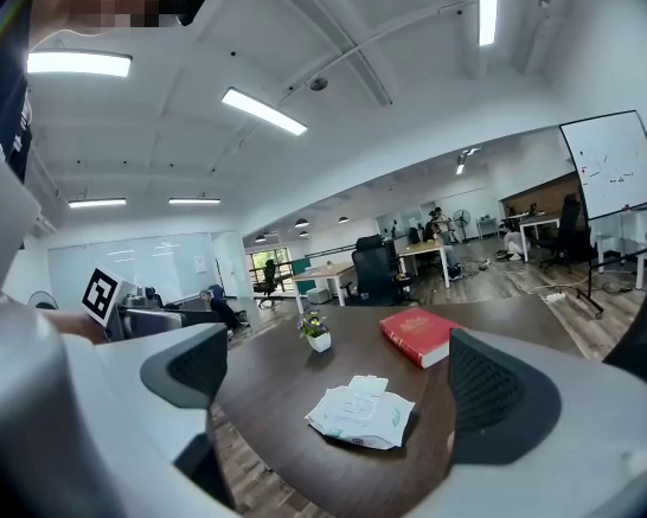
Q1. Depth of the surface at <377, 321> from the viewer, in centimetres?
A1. ~77.7 cm.

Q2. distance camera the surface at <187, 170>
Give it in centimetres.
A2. ~363.0 cm.

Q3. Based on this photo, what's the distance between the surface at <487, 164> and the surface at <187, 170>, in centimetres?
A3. ~825.6 cm.

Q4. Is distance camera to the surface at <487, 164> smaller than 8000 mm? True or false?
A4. True.

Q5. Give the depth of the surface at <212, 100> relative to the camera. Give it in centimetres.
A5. ~197.2 cm.

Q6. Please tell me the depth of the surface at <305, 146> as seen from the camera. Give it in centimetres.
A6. ~357.5 cm.

